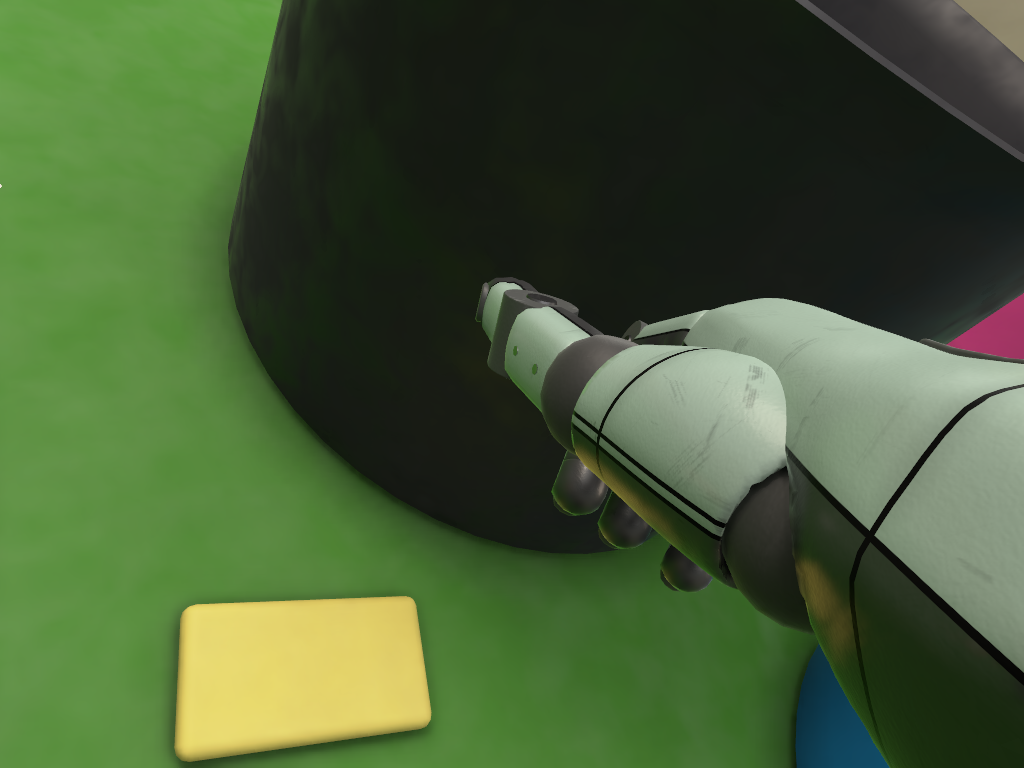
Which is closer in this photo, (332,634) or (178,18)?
(332,634)

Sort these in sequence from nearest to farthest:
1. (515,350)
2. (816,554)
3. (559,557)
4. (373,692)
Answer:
(816,554), (515,350), (373,692), (559,557)

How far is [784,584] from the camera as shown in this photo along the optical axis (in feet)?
0.271

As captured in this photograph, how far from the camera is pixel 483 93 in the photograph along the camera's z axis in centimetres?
30.7

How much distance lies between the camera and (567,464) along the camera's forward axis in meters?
0.186

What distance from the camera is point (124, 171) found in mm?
571

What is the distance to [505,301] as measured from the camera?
0.493 feet

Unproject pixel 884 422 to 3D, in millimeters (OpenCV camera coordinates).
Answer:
(38, 4, 72)

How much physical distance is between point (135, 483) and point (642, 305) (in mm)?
320

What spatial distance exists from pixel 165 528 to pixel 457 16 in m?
0.328

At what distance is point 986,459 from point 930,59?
2.334 ft

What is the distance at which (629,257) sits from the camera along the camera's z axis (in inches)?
12.75

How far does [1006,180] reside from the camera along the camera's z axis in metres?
0.267

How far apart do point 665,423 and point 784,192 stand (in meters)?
0.226

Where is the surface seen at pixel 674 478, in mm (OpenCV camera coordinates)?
(22, 13, 94)

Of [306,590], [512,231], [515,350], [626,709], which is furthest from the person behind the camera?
[626,709]

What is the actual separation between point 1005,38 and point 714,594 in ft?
10.772

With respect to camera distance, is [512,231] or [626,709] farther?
[626,709]

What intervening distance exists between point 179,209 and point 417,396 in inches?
11.75

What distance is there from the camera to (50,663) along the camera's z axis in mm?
355

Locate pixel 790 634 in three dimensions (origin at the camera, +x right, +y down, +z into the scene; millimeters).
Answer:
(245, 221, 620)

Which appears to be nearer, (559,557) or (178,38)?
(559,557)

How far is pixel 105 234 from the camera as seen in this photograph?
52.5cm
